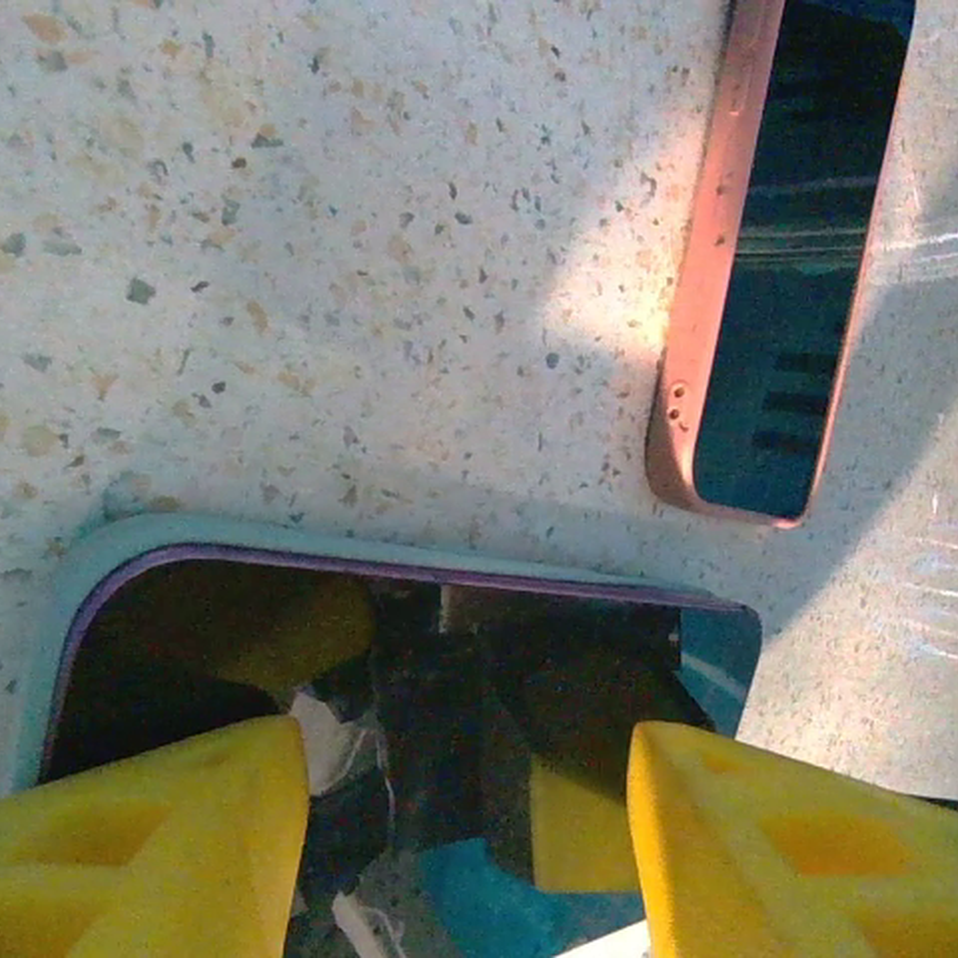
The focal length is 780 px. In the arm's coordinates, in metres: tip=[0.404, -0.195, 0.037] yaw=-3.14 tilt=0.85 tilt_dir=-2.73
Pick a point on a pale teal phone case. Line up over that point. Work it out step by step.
Pale teal phone case: pixel (308, 543)
Where the gripper would land: (371, 716)
Gap right in the picture ≈ -0.006 m
Gap up in the picture ≈ 0.024 m
Picture right, in the arm's axes = (cos(yaw), sin(yaw)) = (cos(-3.14), sin(-3.14)) = (-1.000, -0.002)
Picture up, in the arm's axes = (-sin(yaw), cos(yaw)) = (0.002, -1.000)
Move = gap right × picture right + gap up × picture up = -0.006 × (-1.000, -0.002) + 0.024 × (0.002, -1.000) = (0.006, -0.024) m
Goal = tip + move = (0.404, -0.195) + (0.006, -0.024) = (0.410, -0.219) m
Distance to move = √(0.006² + (-0.024)²) = 0.025 m
Lined up before moving (within 0.02 m)? 0.025 ≥ 0.02, so no
